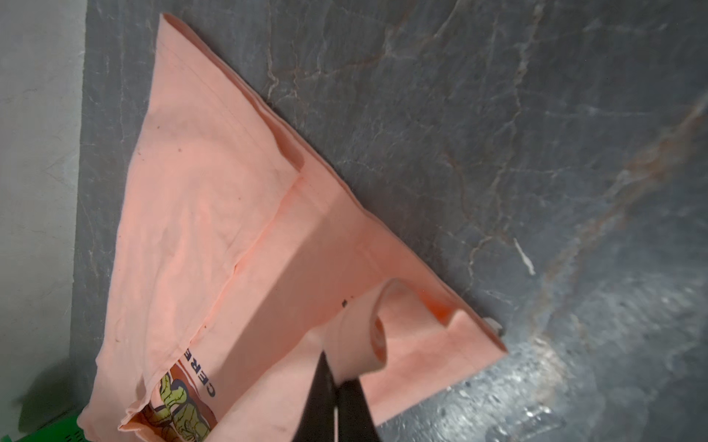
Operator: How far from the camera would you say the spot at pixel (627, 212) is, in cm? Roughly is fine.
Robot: 9 cm
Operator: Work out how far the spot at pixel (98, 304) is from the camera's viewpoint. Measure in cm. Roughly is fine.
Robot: 32 cm
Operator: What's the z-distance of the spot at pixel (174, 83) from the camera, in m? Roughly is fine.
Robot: 0.16 m
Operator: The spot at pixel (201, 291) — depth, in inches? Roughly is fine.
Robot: 8 in
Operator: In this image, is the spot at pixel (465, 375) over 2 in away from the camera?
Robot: Yes
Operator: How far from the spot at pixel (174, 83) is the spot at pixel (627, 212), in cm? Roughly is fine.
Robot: 24 cm
